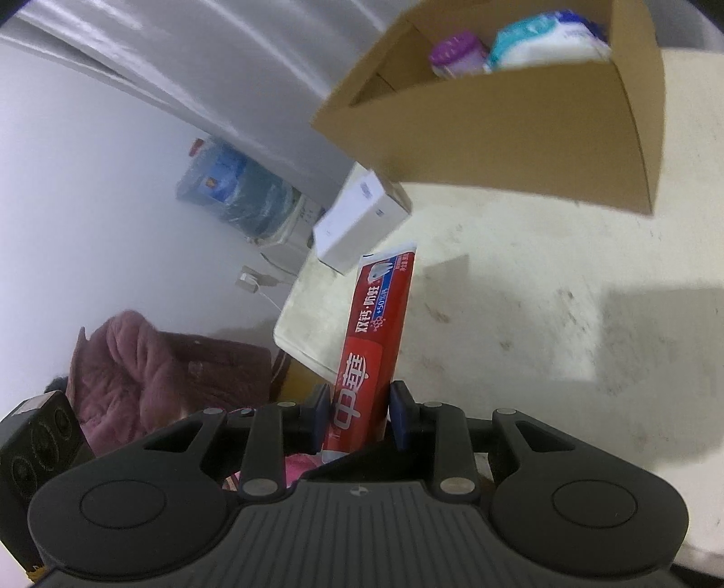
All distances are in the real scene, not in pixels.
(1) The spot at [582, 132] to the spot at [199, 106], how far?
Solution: Around 89.5 centimeters.
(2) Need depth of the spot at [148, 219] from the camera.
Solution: Around 93.8 centimeters.
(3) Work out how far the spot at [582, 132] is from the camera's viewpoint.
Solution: Around 12.7 centimeters.
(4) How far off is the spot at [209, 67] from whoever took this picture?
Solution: Around 53.3 centimeters.
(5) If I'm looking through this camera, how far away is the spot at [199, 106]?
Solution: Around 70.9 centimeters.
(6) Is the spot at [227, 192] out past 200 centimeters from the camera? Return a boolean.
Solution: False
